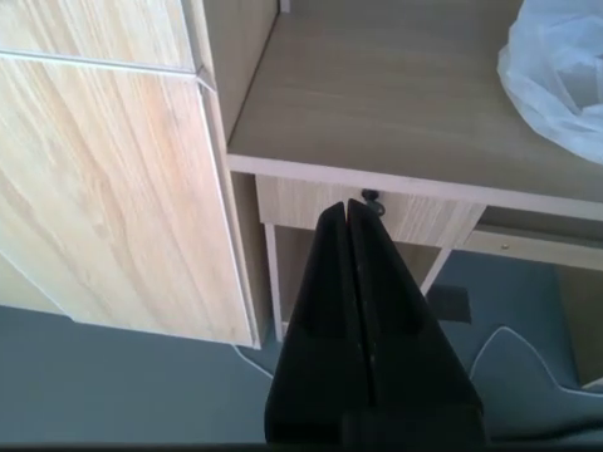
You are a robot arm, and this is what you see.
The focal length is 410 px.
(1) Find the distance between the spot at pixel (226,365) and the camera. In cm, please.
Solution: ~106.3 cm.
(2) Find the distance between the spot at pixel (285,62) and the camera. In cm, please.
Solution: ~56.5 cm.
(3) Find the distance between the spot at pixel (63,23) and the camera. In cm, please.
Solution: ~35.0 cm.
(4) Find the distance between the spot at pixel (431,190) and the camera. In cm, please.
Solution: ~46.9 cm.
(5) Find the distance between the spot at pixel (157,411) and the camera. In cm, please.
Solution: ~100.1 cm.
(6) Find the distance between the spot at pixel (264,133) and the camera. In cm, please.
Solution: ~48.6 cm.
